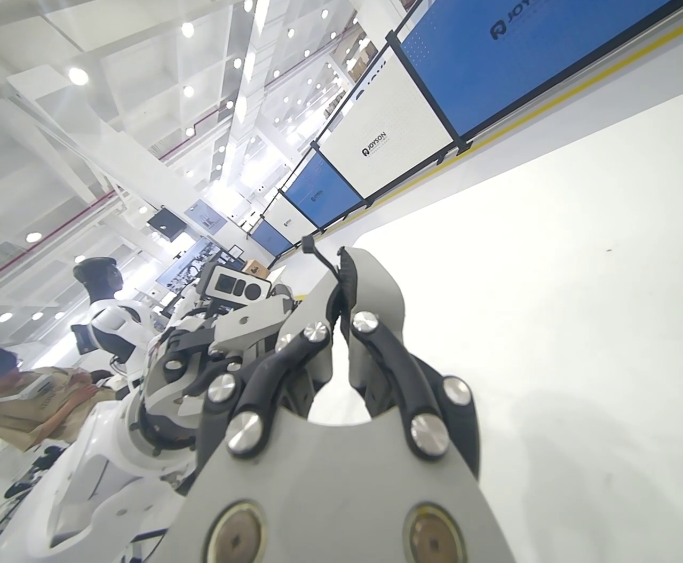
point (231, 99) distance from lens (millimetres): 5597
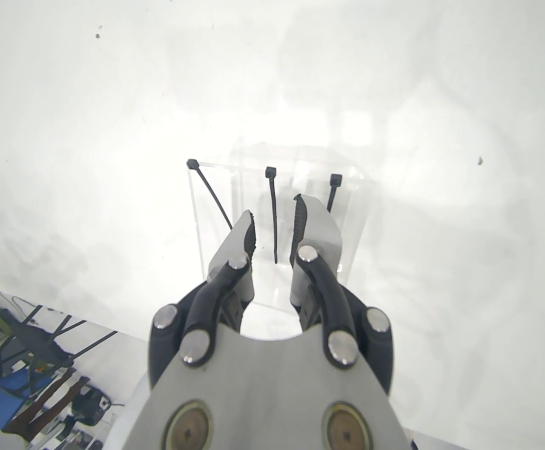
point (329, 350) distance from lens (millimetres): 61
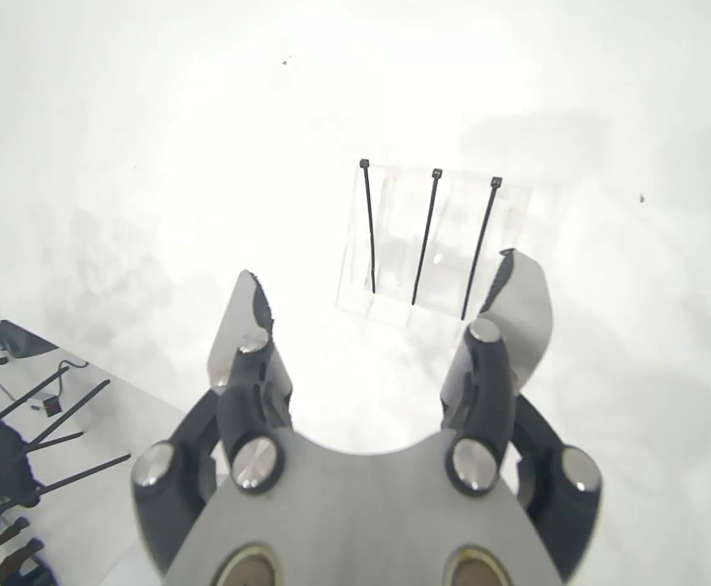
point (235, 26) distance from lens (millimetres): 205
